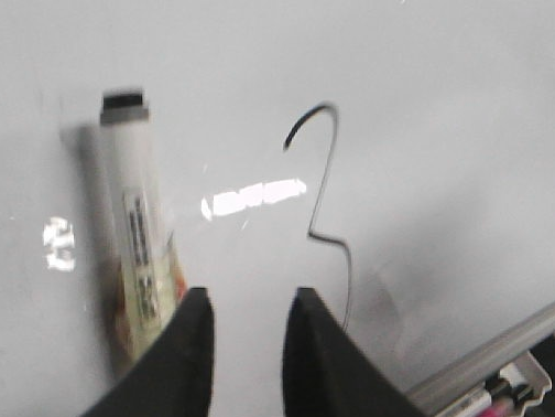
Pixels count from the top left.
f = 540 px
Would you say the spot at pixel column 91, row 200 or the spot at pixel column 458, row 360 is farther from the camera?
Answer:
The spot at pixel column 458, row 360.
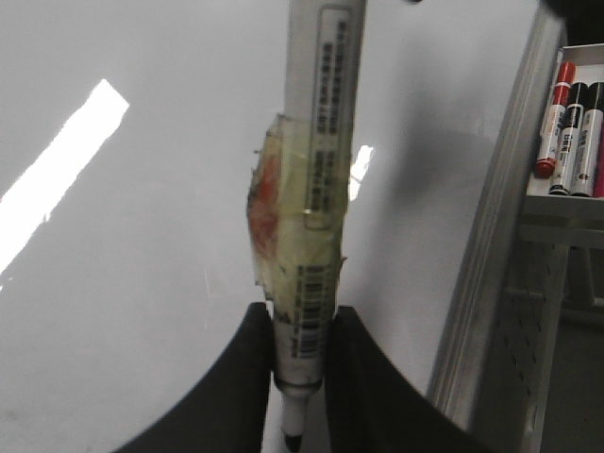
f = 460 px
Would you say the spot at pixel column 32, row 398 or the spot at pixel column 560, row 181 is farther from the camera?
Answer:
The spot at pixel column 560, row 181.
